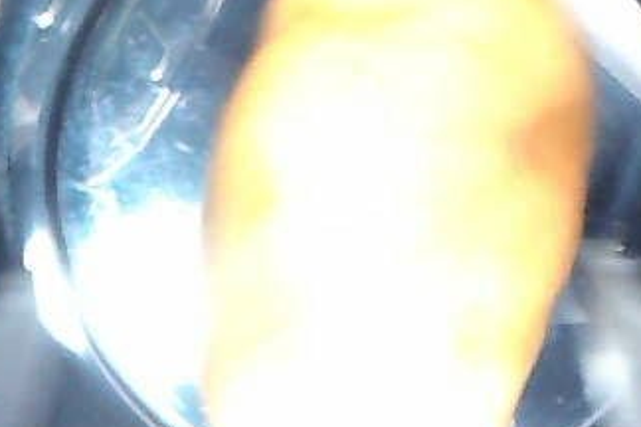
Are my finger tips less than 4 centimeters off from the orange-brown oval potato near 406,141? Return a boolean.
true
